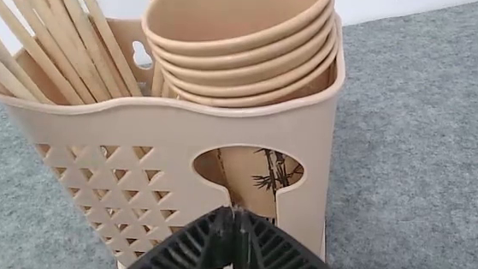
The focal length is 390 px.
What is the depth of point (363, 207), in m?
0.268
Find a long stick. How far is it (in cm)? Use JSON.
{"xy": [79, 96], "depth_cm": 18.6}
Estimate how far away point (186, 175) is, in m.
0.174
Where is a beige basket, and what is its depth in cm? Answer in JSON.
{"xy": [132, 197], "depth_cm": 19.5}
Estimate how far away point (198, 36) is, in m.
0.174
